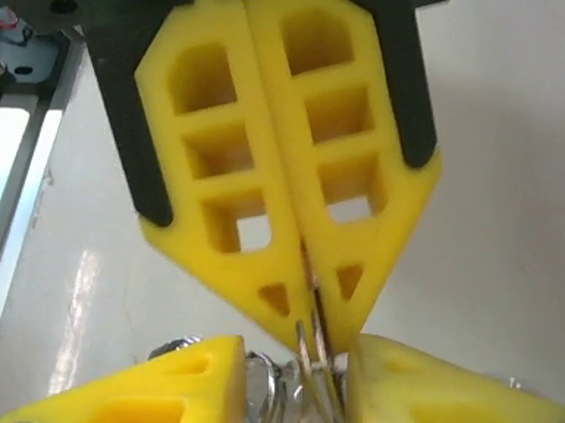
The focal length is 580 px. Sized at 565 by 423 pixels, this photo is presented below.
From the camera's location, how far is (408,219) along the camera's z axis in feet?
0.31

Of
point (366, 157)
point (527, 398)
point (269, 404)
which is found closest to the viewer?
point (527, 398)

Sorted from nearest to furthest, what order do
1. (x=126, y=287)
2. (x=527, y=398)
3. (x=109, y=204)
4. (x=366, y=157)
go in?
(x=527, y=398)
(x=366, y=157)
(x=126, y=287)
(x=109, y=204)

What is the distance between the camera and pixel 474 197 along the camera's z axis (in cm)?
30.8

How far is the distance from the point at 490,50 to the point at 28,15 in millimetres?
314

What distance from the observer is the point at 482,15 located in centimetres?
37.3

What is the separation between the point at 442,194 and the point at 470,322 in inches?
2.72

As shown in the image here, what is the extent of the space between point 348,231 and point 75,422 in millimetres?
48

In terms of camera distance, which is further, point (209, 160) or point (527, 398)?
point (209, 160)

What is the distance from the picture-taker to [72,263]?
28.7cm

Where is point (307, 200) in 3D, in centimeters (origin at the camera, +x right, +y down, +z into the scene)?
(0.4, -0.2, 9.3)

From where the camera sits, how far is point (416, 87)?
90 millimetres

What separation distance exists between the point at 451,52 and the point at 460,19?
3.1 centimetres

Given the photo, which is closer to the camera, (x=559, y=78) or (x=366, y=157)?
(x=366, y=157)

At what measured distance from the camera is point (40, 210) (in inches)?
11.81

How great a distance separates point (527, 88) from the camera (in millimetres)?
344

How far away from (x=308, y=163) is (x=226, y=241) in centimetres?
2.1

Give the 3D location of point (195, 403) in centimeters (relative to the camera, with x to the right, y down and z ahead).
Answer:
(-1.0, 2.3, 7.1)

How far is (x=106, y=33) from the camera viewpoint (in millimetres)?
89

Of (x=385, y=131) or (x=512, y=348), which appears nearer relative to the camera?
(x=385, y=131)

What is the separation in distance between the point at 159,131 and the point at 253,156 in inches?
0.61

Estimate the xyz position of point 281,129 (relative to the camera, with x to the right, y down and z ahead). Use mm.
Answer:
(0, -13, 91)

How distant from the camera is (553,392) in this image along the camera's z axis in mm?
261
